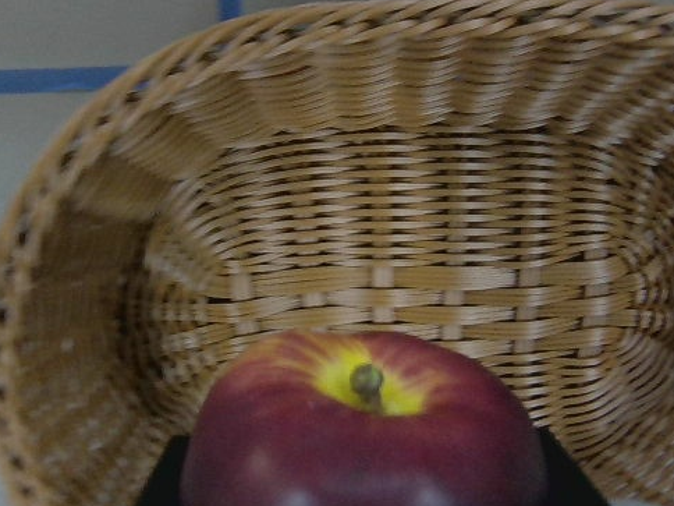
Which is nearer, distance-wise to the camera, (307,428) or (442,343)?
(307,428)

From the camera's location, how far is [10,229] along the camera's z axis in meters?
0.211

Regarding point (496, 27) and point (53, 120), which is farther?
point (53, 120)

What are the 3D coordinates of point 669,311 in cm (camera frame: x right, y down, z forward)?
(15.6, 2.7, 31.2)

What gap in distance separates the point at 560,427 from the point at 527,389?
2.5 centimetres

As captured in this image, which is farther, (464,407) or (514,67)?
(514,67)

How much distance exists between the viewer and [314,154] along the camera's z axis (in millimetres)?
277

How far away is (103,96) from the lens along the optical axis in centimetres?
21.1

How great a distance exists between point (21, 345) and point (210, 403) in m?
0.102

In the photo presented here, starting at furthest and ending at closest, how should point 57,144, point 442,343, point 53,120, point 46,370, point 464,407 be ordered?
1. point 442,343
2. point 53,120
3. point 46,370
4. point 57,144
5. point 464,407

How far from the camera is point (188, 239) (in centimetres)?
27.7

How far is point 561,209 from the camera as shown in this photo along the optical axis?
11.70 inches

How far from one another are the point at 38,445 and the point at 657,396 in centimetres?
27.3

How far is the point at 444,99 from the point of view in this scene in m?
0.264

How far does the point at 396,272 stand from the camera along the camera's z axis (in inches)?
11.41

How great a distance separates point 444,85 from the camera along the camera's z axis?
25.5 cm

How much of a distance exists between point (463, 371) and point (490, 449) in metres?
0.027

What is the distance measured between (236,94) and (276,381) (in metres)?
0.122

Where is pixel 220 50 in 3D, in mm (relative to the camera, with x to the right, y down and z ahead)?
(-39, -68, 215)

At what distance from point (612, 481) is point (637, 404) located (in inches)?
1.48

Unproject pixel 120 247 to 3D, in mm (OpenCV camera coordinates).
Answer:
(-90, -2, 265)

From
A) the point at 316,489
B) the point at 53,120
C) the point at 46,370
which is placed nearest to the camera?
the point at 316,489

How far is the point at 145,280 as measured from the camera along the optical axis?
0.279 meters
